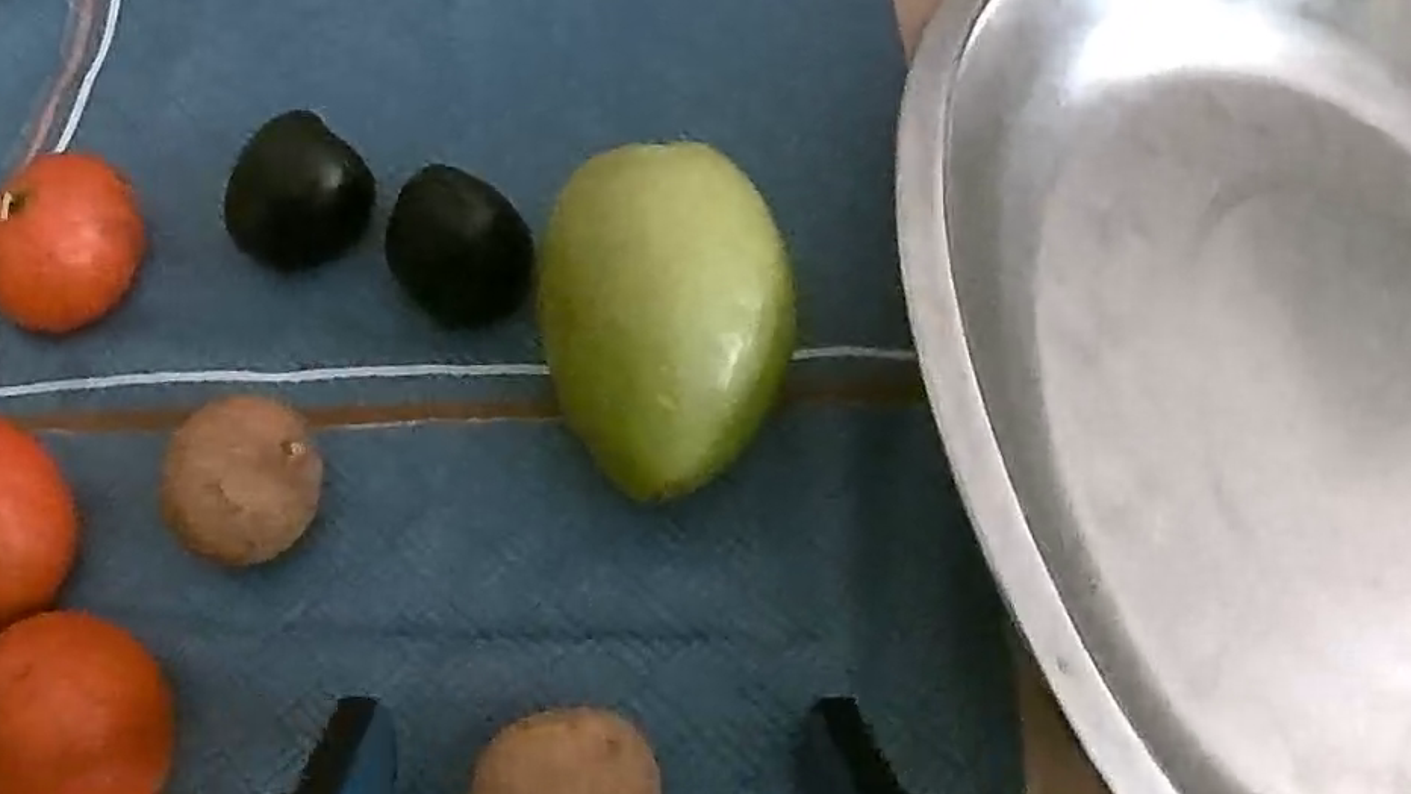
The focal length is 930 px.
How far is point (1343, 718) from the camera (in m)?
0.12
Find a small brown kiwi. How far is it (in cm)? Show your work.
Position in the image: (242, 468)
Endpoints: (228, 566), (256, 397)
Apparent span = √((256 - 228)² + (566 - 397)²) = 171 px
True span ≈ 2.6 cm
Distance from the camera = focal length × true span / apparent span = 930 × 2.6 / 171 = 14.1 cm
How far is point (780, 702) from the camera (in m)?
0.13
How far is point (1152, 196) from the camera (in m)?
0.15
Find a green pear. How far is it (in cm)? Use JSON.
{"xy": [663, 297], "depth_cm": 11.8}
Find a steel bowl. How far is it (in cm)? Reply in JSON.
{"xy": [1328, 414], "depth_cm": 13.4}
